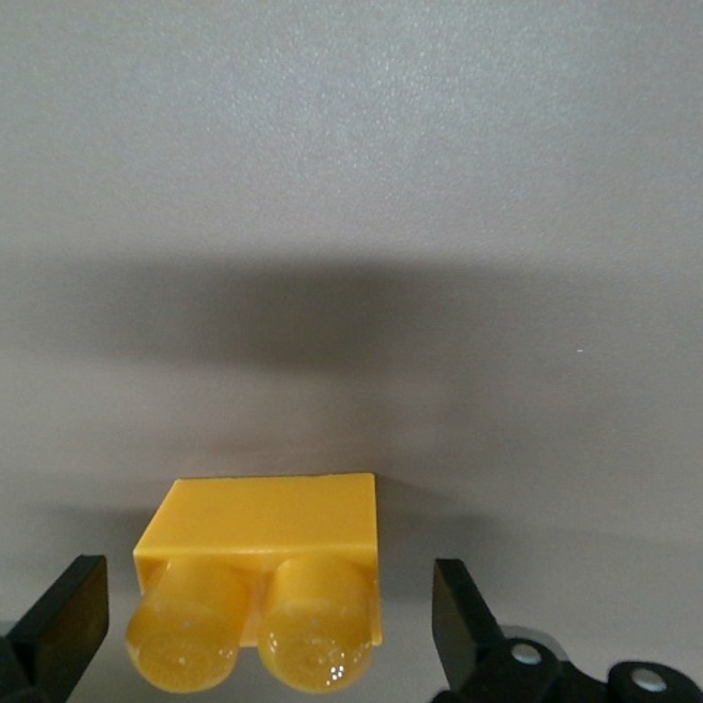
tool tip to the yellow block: 1 in.
